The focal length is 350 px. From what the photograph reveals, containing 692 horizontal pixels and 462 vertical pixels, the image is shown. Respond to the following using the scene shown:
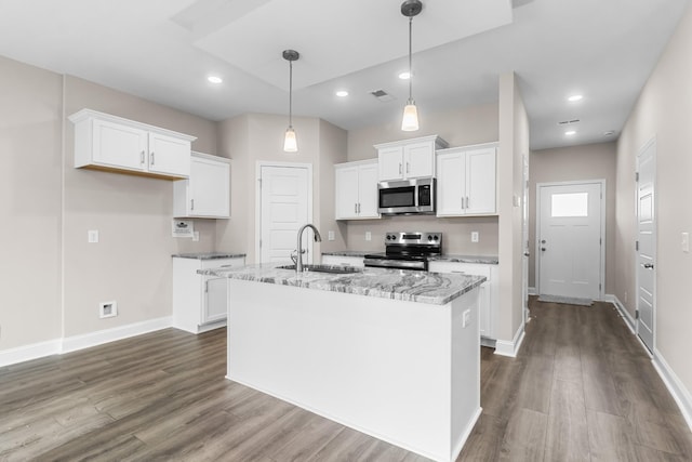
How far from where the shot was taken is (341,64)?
2.88 meters

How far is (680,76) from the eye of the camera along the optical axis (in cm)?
255

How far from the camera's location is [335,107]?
14.5ft

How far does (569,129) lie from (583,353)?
3.33m

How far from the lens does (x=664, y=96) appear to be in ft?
9.58

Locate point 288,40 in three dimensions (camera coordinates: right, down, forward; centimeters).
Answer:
(-42, -138, 253)

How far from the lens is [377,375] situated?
2023mm

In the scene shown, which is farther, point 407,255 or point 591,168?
point 591,168

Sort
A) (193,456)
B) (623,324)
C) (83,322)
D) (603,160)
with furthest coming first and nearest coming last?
(603,160) > (623,324) > (83,322) > (193,456)

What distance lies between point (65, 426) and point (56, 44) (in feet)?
9.66

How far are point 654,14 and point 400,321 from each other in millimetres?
2816

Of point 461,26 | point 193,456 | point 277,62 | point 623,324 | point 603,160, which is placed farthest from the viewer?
point 603,160

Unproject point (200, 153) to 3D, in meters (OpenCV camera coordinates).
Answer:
(-1.85, -0.99, 4.46)

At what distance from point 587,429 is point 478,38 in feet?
9.34

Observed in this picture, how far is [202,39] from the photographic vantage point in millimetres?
2496

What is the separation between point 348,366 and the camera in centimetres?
214

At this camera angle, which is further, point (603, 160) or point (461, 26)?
point (603, 160)

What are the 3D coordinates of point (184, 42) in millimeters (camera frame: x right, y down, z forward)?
(-1338, -1557, 2896)

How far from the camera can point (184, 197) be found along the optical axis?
13.8 ft

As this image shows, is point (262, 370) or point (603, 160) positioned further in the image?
point (603, 160)

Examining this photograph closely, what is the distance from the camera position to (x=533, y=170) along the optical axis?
21.2 ft

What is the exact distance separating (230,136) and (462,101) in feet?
9.96

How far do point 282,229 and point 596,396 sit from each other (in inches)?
143
